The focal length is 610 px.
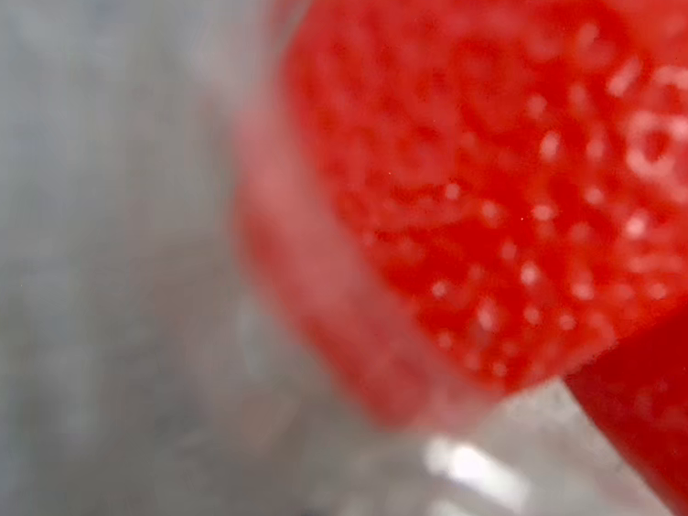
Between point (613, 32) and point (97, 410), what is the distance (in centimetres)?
8.0

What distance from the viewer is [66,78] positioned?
84mm

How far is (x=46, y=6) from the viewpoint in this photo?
82 mm

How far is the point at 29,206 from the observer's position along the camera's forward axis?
0.281 feet

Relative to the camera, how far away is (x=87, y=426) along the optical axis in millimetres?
92

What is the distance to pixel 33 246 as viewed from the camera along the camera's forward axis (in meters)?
0.087

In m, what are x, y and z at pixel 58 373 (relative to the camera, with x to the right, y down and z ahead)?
(-0.037, 0.014, 0.090)

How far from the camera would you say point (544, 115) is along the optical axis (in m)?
0.056

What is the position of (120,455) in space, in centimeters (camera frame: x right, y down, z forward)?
(-3.0, 2.5, 9.3)

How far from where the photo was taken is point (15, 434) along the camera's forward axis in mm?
90

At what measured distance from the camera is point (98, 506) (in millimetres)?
94

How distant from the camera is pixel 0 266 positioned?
86 millimetres

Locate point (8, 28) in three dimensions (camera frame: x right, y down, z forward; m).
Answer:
(-0.041, -0.027, 0.082)
